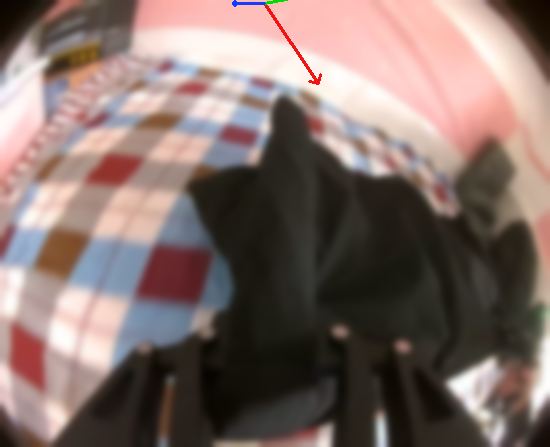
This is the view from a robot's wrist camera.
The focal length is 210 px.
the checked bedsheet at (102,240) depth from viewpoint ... 186 mm
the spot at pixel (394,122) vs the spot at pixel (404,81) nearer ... The spot at pixel (404,81)
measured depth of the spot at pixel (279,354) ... 83 mm
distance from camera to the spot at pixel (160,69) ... 390 mm
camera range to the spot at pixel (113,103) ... 290 mm
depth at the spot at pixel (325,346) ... 79 mm
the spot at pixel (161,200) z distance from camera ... 243 mm
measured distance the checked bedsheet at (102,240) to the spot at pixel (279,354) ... 227 mm
